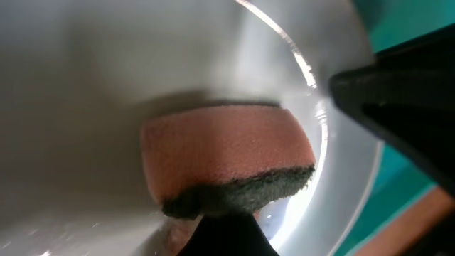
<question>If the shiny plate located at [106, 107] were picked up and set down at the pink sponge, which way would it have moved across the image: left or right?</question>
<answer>right</answer>
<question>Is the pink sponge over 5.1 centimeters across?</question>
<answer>No</answer>
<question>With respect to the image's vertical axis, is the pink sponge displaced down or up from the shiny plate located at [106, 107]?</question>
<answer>down</answer>
